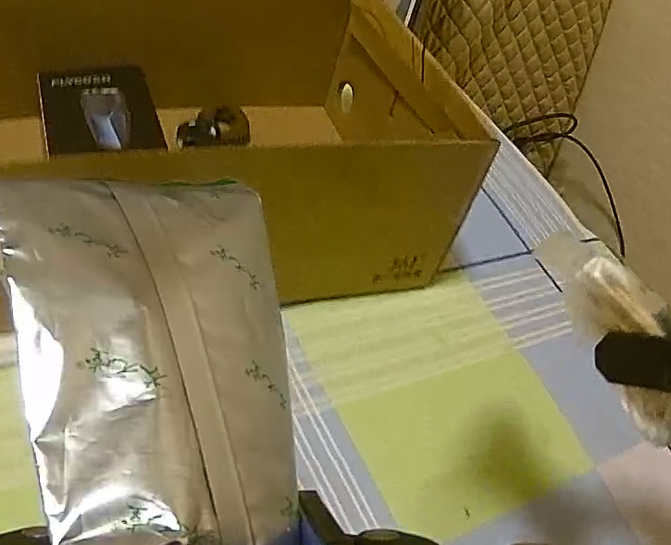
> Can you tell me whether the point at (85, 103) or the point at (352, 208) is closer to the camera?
point at (352, 208)
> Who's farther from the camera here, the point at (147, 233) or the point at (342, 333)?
point at (342, 333)
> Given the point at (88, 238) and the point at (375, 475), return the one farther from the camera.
point at (375, 475)
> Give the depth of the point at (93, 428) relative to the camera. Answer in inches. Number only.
4.2
